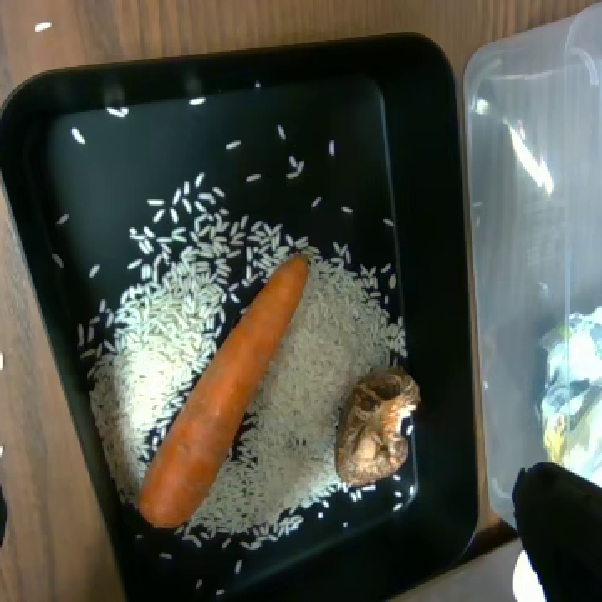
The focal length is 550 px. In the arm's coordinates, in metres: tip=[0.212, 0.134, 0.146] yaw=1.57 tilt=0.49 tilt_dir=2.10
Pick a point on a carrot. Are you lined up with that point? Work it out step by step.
Carrot: at (193, 454)
Where the gripper would land: (106, 309)
Offset right in the image ≈ 0.029 m
Offset up in the image ≈ -0.061 m
Image right, in the arm's axes = (cos(yaw), sin(yaw)) = (cos(1.57), sin(1.57)) = (0.001, 1.000)
Image up, in the arm's axes = (-sin(yaw), cos(yaw)) = (-1.000, 0.001)
Move = offset right × image right + offset up × image up = 0.029 × (0.001, 1.000) + (-0.061) × (-1.000, 0.001) = (0.061, 0.029) m
New position = tip + move = (0.212, 0.134) + (0.061, 0.029) = (0.273, 0.163) m
Length of the move = √(0.061² + 0.029²) = 0.068 m
Lined up (within 0.02 m)? 0.068 ≥ 0.02, so no
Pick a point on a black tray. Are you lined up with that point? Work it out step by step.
Black tray: at (360, 92)
Where the gripper would land: (106, 309)
Offset right in the image ≈ 0.121 m
Offset up in the image ≈ 0.096 m
Image right, in the arm's axes = (cos(yaw), sin(yaw)) = (cos(1.57), sin(1.57)) = (0.001, 1.000)
Image up, in the arm's axes = (-sin(yaw), cos(yaw)) = (-1.000, 0.001)
Move = offset right × image right + offset up × image up = 0.121 × (0.001, 1.000) + 0.096 × (-1.000, 0.001) = (-0.096, 0.121) m
New position = tip + move = (0.212, 0.134) + (-0.096, 0.121) = (0.116, 0.255) m
Length of the move = √((-0.096)² + 0.121²) = 0.154 m
Lined up (within 0.02 m)? 0.154 ≥ 0.02, so no
